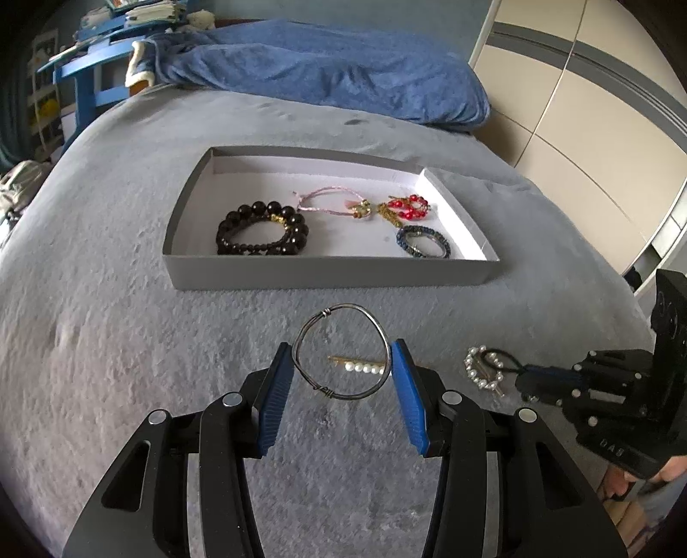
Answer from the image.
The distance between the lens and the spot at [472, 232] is 27cm.
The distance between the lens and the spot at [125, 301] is 15cm.
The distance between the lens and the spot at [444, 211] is 31cm.
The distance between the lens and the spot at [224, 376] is 14cm.
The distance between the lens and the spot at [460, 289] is 24cm.
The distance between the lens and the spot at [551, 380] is 13cm.
